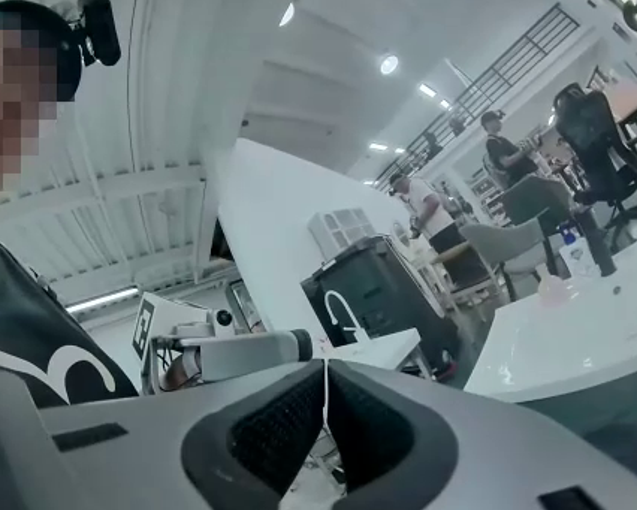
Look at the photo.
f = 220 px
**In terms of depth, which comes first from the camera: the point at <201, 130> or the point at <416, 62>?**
The point at <201, 130>

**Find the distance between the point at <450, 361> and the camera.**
Approx. 1.26 m

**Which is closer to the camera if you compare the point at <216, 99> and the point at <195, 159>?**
The point at <216, 99>

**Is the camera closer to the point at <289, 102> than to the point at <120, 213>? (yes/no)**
No

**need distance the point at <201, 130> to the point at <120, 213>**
Approx. 1.31 m

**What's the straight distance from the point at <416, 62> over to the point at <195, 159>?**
Approx. 6.15 m

